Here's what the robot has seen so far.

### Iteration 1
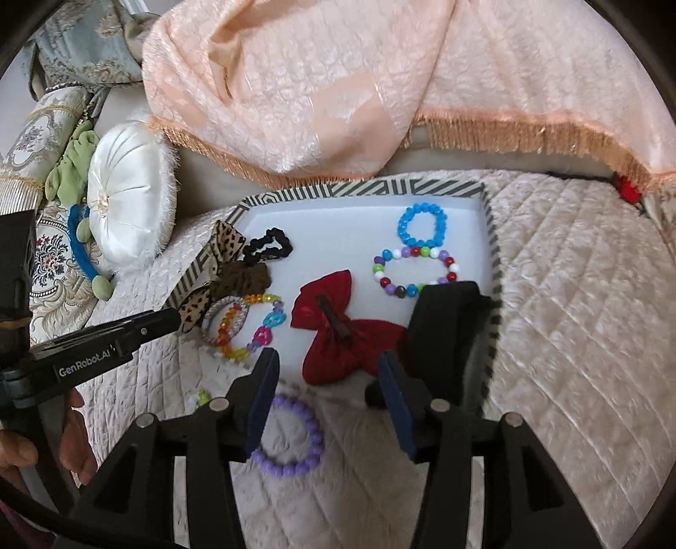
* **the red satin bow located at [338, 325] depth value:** 19 cm
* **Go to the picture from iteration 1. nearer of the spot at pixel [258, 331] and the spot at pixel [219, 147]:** The spot at pixel [258, 331]
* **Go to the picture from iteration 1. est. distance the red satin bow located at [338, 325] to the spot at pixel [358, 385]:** 5 cm

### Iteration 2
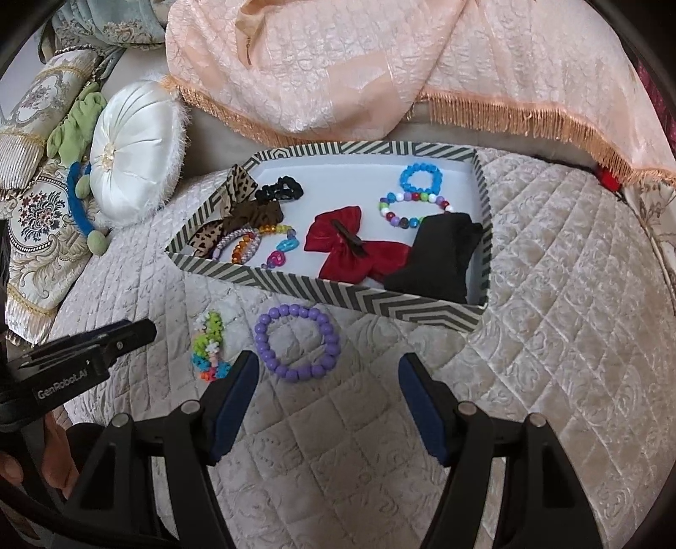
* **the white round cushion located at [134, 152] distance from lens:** 37 cm
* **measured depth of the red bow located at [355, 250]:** 21 cm

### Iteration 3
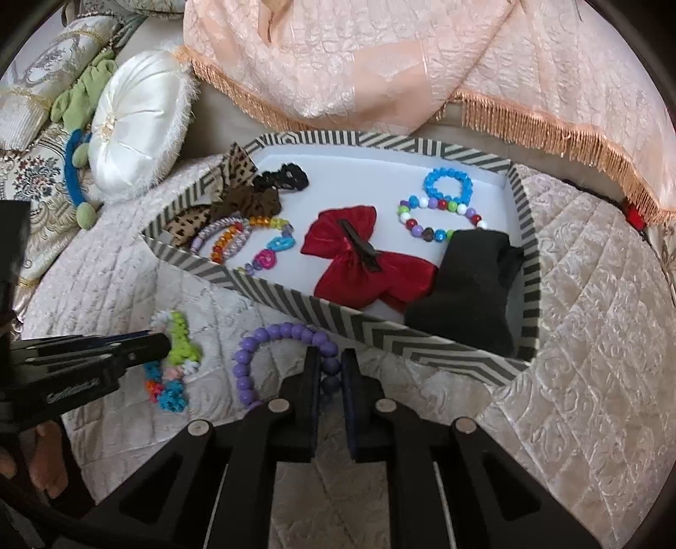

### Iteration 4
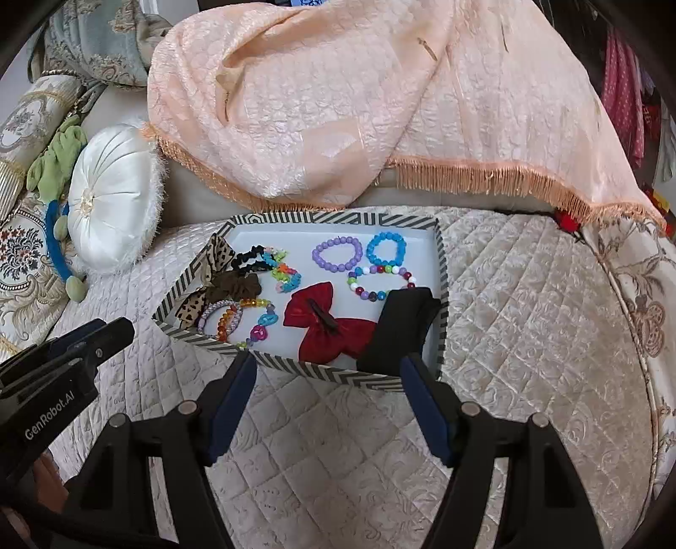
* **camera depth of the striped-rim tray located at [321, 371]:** 21 cm
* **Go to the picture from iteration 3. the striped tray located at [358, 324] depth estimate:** 13 cm
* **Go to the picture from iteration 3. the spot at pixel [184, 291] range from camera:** 20 cm

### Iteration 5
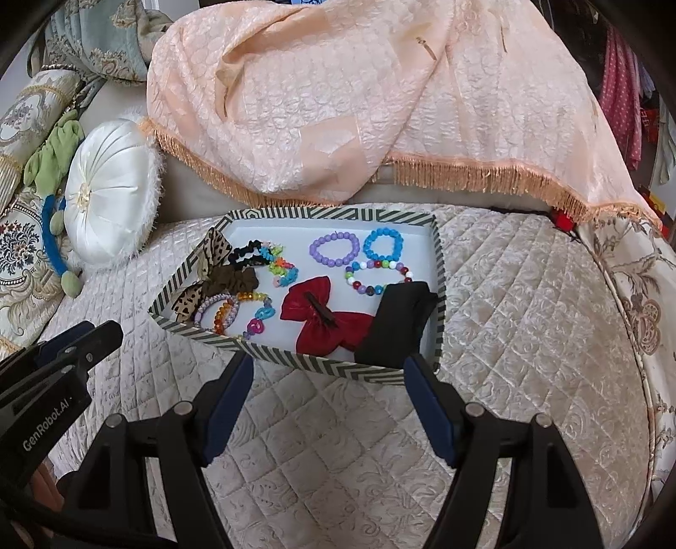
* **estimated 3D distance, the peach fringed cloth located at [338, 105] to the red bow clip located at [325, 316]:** 32 cm
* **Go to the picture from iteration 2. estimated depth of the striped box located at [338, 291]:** 18 cm
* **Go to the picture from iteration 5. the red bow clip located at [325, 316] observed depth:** 25 cm
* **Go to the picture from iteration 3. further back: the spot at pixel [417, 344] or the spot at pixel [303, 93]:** The spot at pixel [303, 93]
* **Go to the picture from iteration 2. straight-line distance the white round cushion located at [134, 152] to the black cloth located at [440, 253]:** 57 cm
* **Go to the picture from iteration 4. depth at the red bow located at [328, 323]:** 25 cm
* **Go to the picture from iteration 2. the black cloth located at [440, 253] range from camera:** 16 cm
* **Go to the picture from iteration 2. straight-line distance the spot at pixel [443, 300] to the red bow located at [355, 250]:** 9 cm
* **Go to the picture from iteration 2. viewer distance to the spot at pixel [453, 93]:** 25 cm
